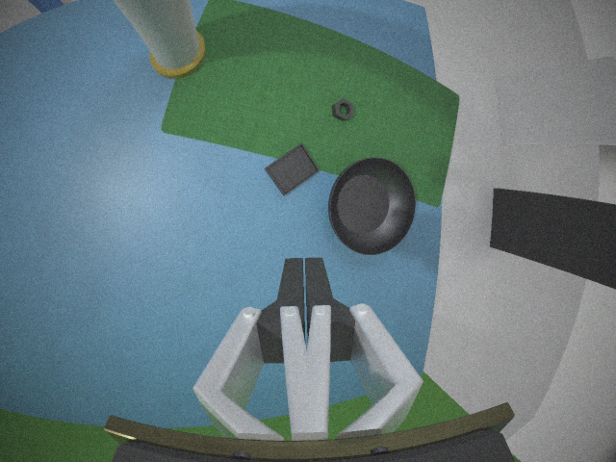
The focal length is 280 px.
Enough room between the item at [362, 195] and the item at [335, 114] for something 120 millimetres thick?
No.
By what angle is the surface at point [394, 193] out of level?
Approx. 39 degrees.
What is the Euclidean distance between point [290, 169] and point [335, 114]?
Approx. 119 millimetres.
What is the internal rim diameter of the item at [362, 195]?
Approx. 158 millimetres.
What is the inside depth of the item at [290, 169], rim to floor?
Approx. 8 millimetres.
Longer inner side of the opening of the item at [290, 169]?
Approx. 67 millimetres.
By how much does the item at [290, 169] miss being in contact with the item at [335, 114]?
Approx. 75 millimetres.
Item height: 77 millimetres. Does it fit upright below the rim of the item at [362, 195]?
No.
